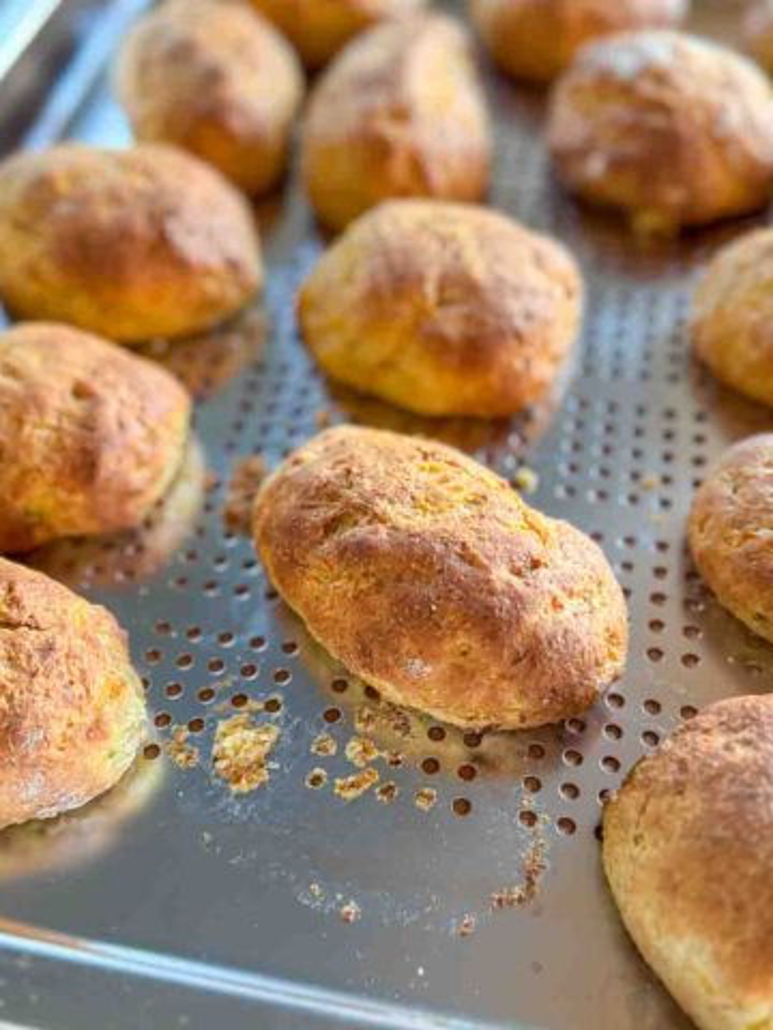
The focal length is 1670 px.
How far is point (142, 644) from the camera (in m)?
0.405
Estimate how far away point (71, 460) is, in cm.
41.6
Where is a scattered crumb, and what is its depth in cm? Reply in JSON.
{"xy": [243, 752], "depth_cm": 38.3}
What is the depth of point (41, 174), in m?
0.477
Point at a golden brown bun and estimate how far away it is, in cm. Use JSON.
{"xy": [439, 582], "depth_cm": 37.8}
